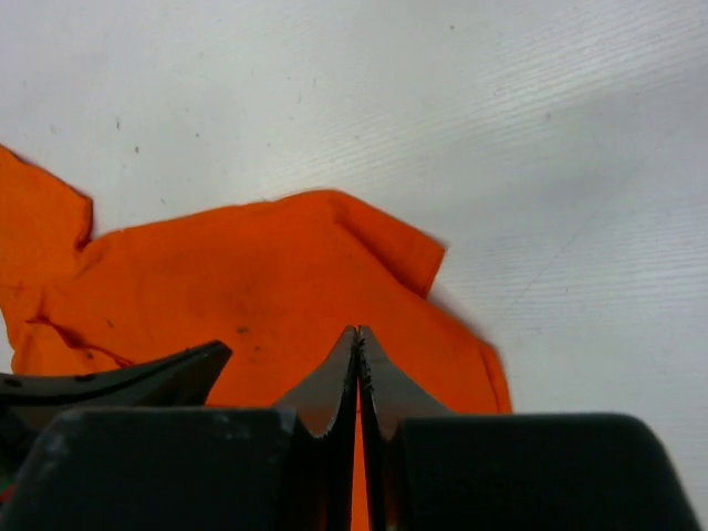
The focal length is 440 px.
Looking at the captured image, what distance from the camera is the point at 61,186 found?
41.3 centimetres

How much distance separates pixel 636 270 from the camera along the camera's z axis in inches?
9.15

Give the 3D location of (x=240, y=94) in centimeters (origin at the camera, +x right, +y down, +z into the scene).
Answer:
(-8.5, -12.4, 30.1)

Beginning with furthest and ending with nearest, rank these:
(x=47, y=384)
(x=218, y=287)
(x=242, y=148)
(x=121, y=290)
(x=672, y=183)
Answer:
1. (x=121, y=290)
2. (x=218, y=287)
3. (x=242, y=148)
4. (x=672, y=183)
5. (x=47, y=384)

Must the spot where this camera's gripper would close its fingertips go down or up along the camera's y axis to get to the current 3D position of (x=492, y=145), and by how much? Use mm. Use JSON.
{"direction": "up", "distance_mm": 89}

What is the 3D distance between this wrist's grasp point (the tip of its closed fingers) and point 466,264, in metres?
0.14

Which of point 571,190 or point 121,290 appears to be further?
point 121,290

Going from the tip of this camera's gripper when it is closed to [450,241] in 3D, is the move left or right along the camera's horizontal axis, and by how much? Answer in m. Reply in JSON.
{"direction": "right", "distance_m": 0.056}

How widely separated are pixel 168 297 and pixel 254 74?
21.3cm

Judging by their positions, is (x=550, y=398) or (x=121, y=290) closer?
(x=550, y=398)

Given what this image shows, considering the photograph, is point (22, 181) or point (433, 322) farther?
point (22, 181)

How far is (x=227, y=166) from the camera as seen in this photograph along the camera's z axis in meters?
0.33

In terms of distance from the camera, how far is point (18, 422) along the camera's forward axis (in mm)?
170

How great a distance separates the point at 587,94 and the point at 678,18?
0.04m

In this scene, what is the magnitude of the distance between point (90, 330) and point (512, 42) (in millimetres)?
479

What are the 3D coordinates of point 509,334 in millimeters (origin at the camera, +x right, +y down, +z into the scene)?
(93, 39, 275)

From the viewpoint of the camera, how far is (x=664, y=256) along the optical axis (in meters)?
0.23

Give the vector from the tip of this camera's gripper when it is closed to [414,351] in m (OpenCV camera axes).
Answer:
(0.037, 0.036, 0.150)

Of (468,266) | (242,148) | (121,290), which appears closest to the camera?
(468,266)

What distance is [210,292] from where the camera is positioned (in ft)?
1.22

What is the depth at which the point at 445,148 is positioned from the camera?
0.836ft

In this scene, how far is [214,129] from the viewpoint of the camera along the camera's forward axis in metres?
0.32

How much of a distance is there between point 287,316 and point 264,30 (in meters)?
0.20

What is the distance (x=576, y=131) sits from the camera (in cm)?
22.4

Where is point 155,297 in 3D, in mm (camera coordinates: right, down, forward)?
(-193, 23, 402)

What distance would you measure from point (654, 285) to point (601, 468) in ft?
0.80

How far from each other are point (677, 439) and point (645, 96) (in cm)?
19.4
